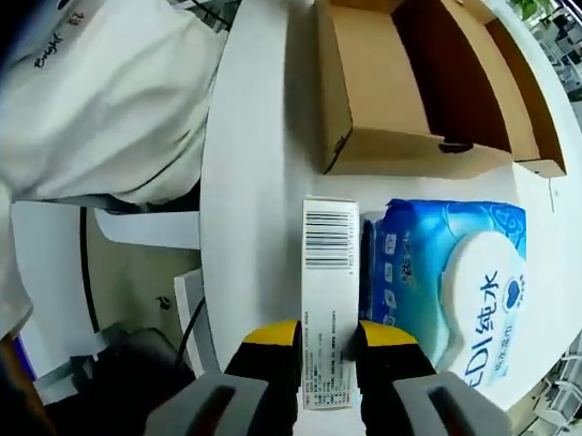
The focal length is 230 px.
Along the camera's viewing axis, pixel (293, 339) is 3.4 inches out.
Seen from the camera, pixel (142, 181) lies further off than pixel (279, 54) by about 2.7 inches.
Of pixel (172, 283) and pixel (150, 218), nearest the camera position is pixel (150, 218).
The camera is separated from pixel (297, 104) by 8.2 inches.
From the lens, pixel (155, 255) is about 35.5 inches away.
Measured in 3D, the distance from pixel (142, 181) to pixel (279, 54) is 10.1 inches.
